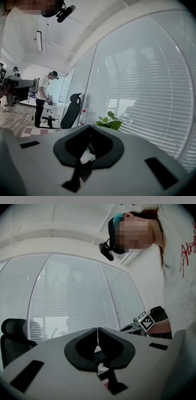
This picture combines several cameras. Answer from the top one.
> How far from the camera would you say the spot at pixel 103,101 is in metres? Round it.
Around 0.6 m.
> What is the true 3D distance from the spot at pixel 66,70 to the spot at pixel 103,101 in metres? Round it.
Around 4.0 m.
> Distance, the spot at pixel 85,60 to the spot at pixel 56,94 in metres? Round it.
Around 3.1 m.
